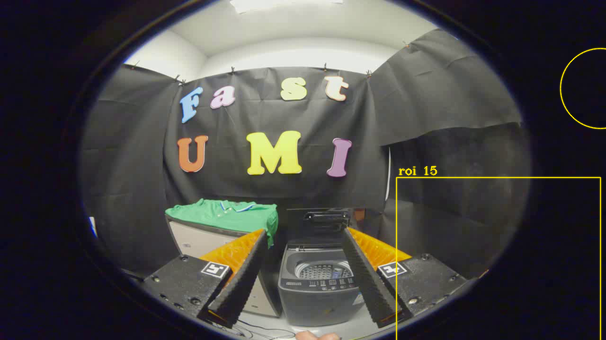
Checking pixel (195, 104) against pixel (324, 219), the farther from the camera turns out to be pixel (195, 104).
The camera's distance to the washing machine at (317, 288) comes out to 34 centimetres.
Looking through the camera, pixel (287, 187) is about 106 centimetres away.
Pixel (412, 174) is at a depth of 76 centimetres.
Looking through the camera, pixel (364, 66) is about 99 centimetres away.
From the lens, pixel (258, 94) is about 98 centimetres away.
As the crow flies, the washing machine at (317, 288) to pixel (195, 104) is 158 centimetres.
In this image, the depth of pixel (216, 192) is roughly 103 centimetres.
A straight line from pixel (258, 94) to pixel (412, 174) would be 123 centimetres long.
